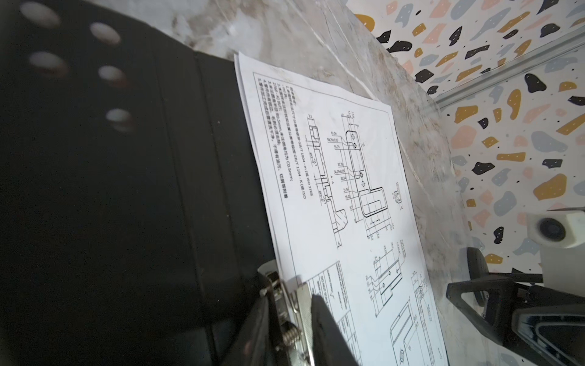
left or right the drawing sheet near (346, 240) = right
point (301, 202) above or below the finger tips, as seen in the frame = above
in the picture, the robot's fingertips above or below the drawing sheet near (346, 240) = below
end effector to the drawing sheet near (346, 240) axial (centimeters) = 5.6
